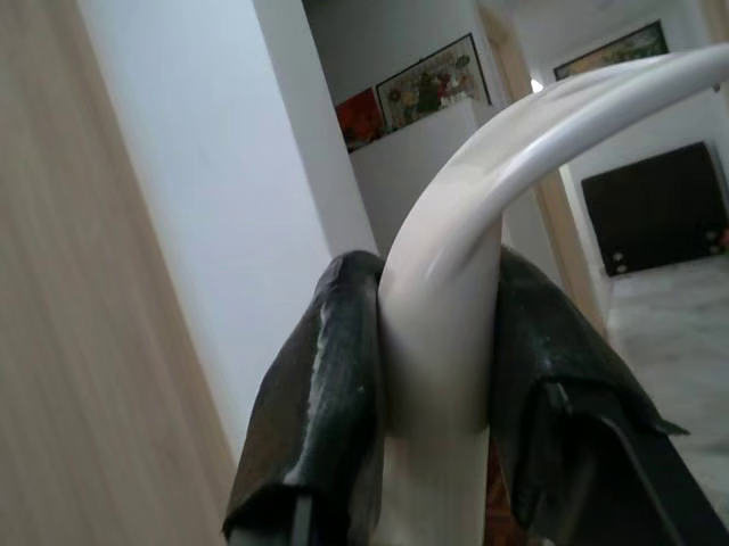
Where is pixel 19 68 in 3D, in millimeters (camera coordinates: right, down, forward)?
(-630, -364, 842)

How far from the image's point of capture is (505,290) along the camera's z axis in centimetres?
7.0

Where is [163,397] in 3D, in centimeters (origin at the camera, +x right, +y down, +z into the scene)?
(-43.0, 27.8, 98.1)

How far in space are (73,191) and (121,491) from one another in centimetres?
58.3

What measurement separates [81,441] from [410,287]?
0.994 meters

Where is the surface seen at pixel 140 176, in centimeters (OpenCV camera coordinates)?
(-45.0, -18.2, 92.1)

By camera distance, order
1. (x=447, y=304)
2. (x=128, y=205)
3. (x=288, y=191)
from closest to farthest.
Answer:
(x=447, y=304) → (x=288, y=191) → (x=128, y=205)

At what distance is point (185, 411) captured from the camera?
3.336 feet

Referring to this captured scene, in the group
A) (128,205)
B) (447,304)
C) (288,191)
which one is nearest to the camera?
(447,304)

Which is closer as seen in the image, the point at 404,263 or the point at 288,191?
the point at 404,263

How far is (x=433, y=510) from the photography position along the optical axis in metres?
0.083

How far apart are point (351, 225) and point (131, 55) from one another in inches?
20.47

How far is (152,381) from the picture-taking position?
96.9cm

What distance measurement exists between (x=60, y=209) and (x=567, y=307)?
0.996 m

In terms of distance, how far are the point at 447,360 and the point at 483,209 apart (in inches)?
0.97

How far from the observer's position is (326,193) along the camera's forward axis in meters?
0.797

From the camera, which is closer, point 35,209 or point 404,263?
point 404,263

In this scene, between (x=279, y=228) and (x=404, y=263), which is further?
(x=279, y=228)

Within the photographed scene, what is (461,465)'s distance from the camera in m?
0.080

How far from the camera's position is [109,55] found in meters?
0.881

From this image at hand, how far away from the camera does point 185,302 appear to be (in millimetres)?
971

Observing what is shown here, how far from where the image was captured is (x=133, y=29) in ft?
2.748
